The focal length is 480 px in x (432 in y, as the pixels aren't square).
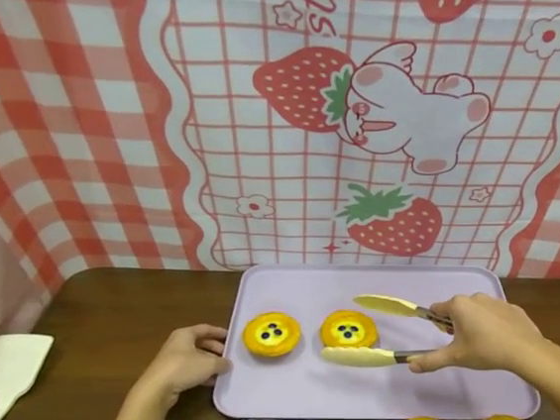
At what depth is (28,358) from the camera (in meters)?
0.59

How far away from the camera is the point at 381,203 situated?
2.006 feet

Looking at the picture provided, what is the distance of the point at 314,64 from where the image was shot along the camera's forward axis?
48.5 centimetres

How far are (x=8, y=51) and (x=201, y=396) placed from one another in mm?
445

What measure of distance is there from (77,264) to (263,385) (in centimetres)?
35.9

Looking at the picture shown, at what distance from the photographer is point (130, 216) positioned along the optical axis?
67.3cm

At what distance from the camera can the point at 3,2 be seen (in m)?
0.49

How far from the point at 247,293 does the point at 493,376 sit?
352 mm

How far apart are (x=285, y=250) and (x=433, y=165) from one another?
0.26 metres

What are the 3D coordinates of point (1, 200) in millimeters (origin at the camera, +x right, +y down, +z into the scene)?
(-313, -10, 596)

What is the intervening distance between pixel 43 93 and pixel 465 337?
51.1 cm

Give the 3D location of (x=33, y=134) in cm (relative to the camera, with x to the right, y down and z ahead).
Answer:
(-27.3, -9.2, 58.9)

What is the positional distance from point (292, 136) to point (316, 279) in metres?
0.28

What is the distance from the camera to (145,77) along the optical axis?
0.52 metres

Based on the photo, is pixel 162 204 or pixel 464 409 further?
pixel 162 204

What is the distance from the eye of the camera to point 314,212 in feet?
2.09

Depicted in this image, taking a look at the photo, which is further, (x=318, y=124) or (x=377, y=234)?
(x=377, y=234)

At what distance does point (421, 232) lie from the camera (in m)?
0.64

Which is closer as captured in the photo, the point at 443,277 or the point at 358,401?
the point at 358,401

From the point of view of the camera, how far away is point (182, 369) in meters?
0.51

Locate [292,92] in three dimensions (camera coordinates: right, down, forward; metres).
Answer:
(0.015, -0.135, 0.515)
